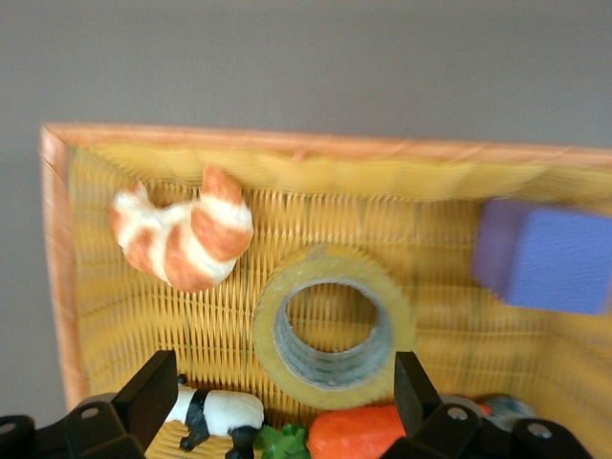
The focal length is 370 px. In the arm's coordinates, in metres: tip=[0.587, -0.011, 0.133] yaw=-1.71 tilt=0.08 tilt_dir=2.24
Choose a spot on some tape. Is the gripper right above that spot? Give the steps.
Tape: pixel (349, 378)
Where the gripper would land: (305, 286)
Error right in the picture ~ 0.033 m
Error up in the picture ~ -0.062 m
Picture right, in the arm's axes = (cos(yaw), sin(yaw)) = (cos(-1.71), sin(-1.71)) = (-0.139, -0.990)
Picture up, in the arm's axes = (-sin(yaw), cos(yaw)) = (0.990, -0.139)
Move = error right * picture right + error up * picture up = 0.033 * (-0.139, -0.990) + (-0.062) * (0.990, -0.139) = (-0.066, -0.024) m
New position = tip + move = (0.587, -0.011) + (-0.066, -0.024) = (0.521, -0.035) m
Distance to move = sqrt((-0.066)**2 + (-0.024)**2) = 0.070 m
Lined up (within 0.02 m)? 0.070 >= 0.02, so no
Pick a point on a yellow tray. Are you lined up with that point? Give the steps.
Yellow tray: pixel (400, 201)
Where the gripper would land: (305, 286)
Error right in the picture ~ 0.073 m
Error up in the picture ~ 0.067 m
Picture right, in the arm's axes = (cos(yaw), sin(yaw)) = (cos(-1.71), sin(-1.71)) = (-0.139, -0.990)
Picture up, in the arm's axes = (-sin(yaw), cos(yaw)) = (0.990, -0.139)
Move = error right * picture right + error up * picture up = 0.073 * (-0.139, -0.990) + 0.067 * (0.990, -0.139) = (0.056, -0.082) m
New position = tip + move = (0.587, -0.011) + (0.056, -0.082) = (0.643, -0.093) m
Distance to move = sqrt(0.056**2 + (-0.082)**2) = 0.099 m
Lined up (within 0.02 m)? 0.099 >= 0.02, so no
